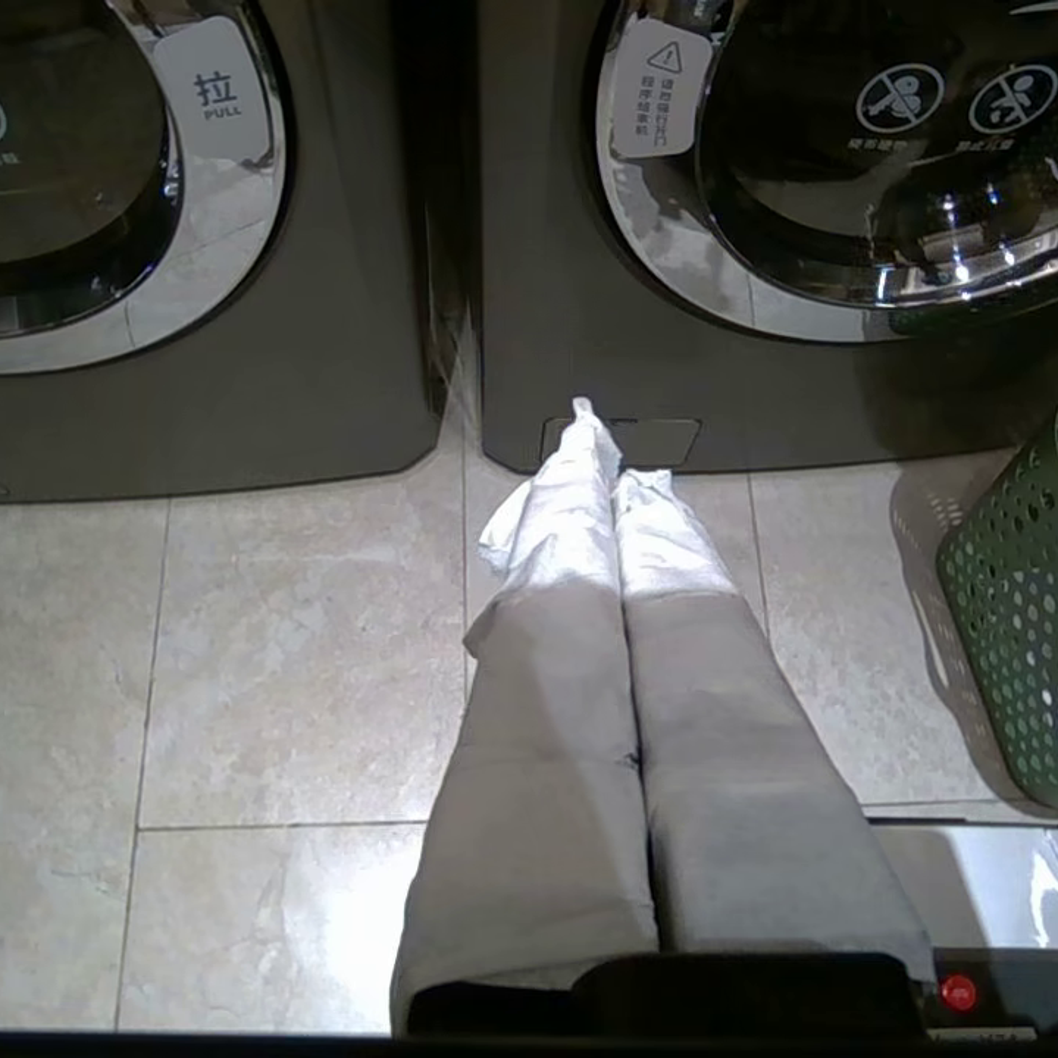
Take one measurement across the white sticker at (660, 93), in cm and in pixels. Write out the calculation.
Real size: about 5.6 cm
Endpoints: (614, 84), (700, 101)
Size in the image = sqrt((700 - 614)^2 + (101 - 84)^2) = 88 px
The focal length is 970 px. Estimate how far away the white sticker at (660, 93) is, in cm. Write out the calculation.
Distance = focal length * real size / size in the image = 970 * 5.6 / 88 = 61.7 cm
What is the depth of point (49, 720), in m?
1.027
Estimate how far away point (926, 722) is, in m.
1.047
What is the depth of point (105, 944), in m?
0.950
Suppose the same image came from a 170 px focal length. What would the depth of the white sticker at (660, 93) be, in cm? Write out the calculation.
Distance = focal length * real size / size in the image = 170 * 5.6 / 88 = 10.8 cm
